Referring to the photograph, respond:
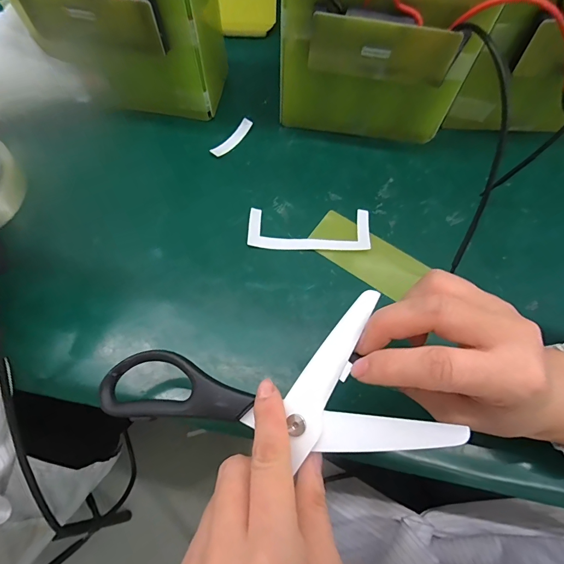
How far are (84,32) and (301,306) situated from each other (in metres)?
0.260

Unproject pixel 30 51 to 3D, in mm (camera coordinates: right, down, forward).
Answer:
(-209, -192, 305)

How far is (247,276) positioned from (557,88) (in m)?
0.279

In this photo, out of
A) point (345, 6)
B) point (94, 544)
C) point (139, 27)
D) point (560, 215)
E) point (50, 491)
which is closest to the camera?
point (345, 6)

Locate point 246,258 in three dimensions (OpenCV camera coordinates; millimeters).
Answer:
(-28, -18, 288)

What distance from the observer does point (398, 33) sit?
237mm

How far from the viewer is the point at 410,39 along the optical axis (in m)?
0.238

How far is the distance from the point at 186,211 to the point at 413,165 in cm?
20.4

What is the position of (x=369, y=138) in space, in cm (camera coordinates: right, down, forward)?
(8.0, -13.1, 33.4)

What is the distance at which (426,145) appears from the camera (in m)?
0.334

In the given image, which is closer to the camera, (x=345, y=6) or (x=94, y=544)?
(x=345, y=6)

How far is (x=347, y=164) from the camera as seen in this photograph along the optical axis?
323 millimetres

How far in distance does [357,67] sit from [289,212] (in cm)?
11.6

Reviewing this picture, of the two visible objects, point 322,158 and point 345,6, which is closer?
point 345,6

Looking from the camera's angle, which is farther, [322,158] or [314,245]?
[322,158]

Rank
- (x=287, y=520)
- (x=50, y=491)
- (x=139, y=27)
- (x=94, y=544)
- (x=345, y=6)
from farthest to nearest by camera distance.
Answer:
(x=94, y=544)
(x=50, y=491)
(x=139, y=27)
(x=345, y=6)
(x=287, y=520)

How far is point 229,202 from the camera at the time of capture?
306mm

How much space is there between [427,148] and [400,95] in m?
0.067

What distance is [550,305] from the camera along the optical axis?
0.275 metres

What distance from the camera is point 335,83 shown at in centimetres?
28.4

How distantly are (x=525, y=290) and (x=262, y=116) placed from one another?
10.65 inches

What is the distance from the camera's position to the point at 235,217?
0.299m

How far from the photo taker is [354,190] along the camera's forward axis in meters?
0.316
